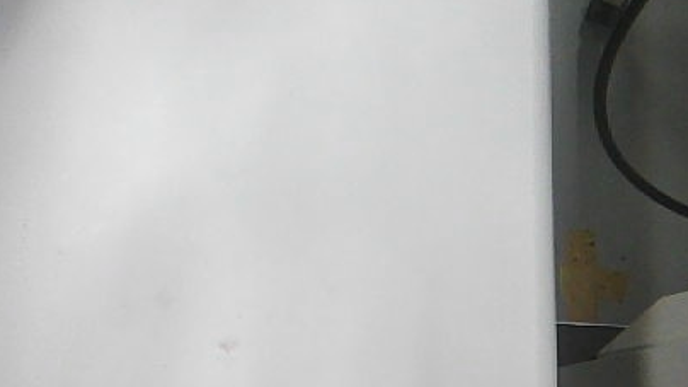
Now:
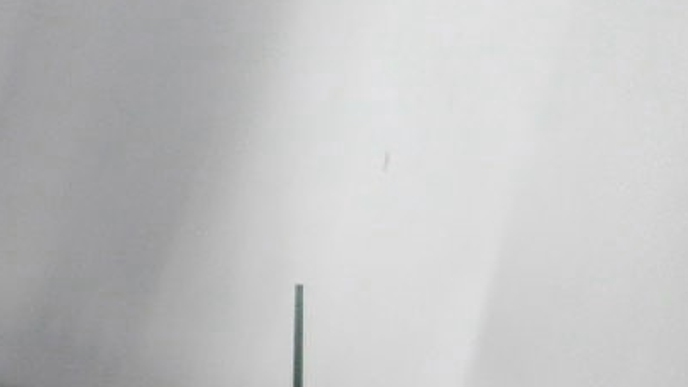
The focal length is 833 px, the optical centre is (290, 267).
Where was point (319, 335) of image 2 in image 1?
out of view
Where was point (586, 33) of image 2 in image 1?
out of view
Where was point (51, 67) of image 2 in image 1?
out of view
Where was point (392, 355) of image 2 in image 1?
out of view
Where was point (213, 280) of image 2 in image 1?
out of view
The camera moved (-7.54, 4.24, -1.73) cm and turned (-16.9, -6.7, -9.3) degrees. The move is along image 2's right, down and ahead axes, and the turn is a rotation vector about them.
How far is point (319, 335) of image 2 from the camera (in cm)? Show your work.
Match in image 1: out of view, so can't triangulate
Depth ≈ 29.4 cm
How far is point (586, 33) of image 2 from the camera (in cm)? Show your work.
Match in image 1: out of view, so can't triangulate
Depth ≈ 29.3 cm
